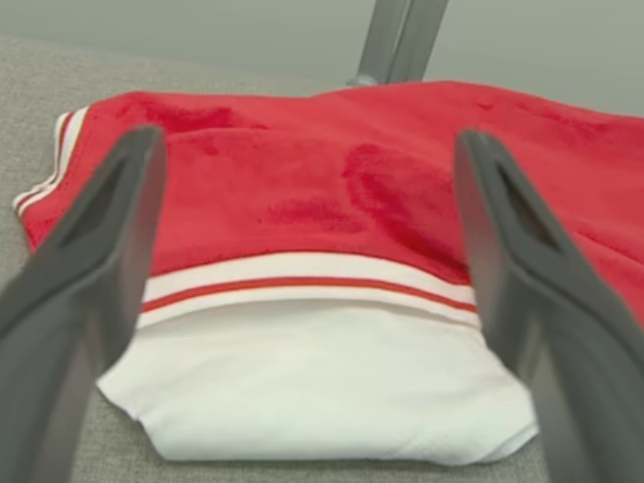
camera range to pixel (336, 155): 29cm
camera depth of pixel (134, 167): 9cm
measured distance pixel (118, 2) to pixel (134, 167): 69cm
